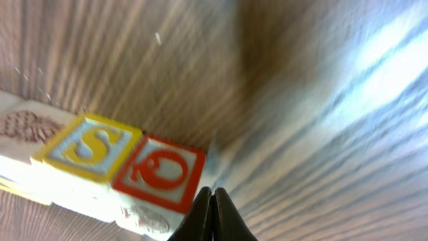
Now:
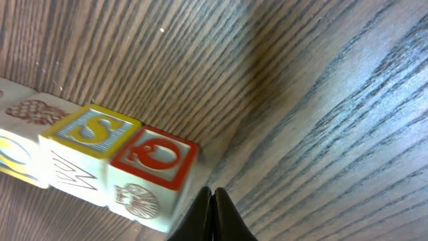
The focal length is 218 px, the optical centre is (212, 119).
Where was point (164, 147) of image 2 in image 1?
[169, 160]
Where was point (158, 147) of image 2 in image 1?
[163, 161]
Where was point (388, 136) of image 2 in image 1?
[411, 153]
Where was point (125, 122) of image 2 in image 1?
[124, 133]
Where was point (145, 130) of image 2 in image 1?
[147, 140]
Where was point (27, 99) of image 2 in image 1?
[14, 110]
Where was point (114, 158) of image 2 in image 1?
[116, 181]
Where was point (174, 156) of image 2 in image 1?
[180, 171]
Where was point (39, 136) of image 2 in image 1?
[31, 159]
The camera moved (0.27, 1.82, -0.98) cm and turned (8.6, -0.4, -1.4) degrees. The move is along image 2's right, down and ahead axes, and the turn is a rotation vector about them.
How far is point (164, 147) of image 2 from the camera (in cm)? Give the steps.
Same point in image 1: (169, 160)
Lens distortion: small
Corrected for the turn = (169, 160) rotated by (-8.6, 0.4, 1.4) degrees = (167, 194)
Shift in y = 194 - 147 = 47 px
Pixels from centre = 194 - 119 = 75 px
Depth = (focal length * move down - pixels from centre * move ahead) / shift = (218 * 1.82 - 75 * (-0.98)) / 47 = (396.76 - (-73.5)) / 47 = 470.26 / 47 = 10.0 cm
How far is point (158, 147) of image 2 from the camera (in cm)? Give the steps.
Same point in image 1: (163, 161)
Lens distortion: small
Corrected for the turn = (163, 161) rotated by (-8.6, 0.4, 1.4) degrees = (161, 195)
Shift in y = 195 - 147 = 48 px
Pixels from centre = 195 - 119 = 76 px
Depth = (focal length * move down - pixels from centre * move ahead) / shift = (218 * 1.82 - 76 * (-0.98)) / 48 = (396.76 - (-74.48)) / 48 = 471.24 / 48 = 9.8 cm
